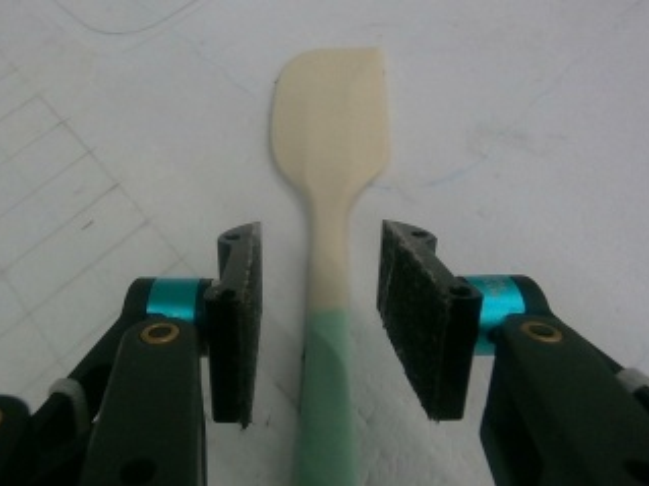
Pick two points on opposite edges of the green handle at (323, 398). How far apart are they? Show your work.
Actual size ≈ 1.3 cm
Opposite edges: (302, 398), (350, 398)
Size in the image = 350 − 302 = 48 px
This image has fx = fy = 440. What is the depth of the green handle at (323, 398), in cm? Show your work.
Distance from the camera = focal length × actual size ÷ size in the image = 440 × 1.3 ÷ 48 = 11.9 cm
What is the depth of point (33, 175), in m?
0.162
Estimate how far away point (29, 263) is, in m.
0.148
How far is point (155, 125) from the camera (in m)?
0.167
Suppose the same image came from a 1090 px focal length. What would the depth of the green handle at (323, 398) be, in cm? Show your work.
Distance from the camera = focal length × actual size ÷ size in the image = 1090 × 1.3 ÷ 48 = 29.5 cm
